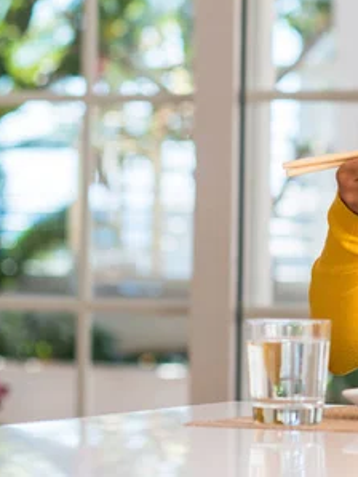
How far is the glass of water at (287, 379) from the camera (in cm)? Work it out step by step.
Opposite edges: (287, 319), (287, 425)
Real size ≈ 8.0 cm
Apparent size = 425 - 319 = 106 px
Focal length ≈ 2120 px
Distance = focal length × real size / apparent size = 2120 × 8.0 / 106 = 160.0 cm
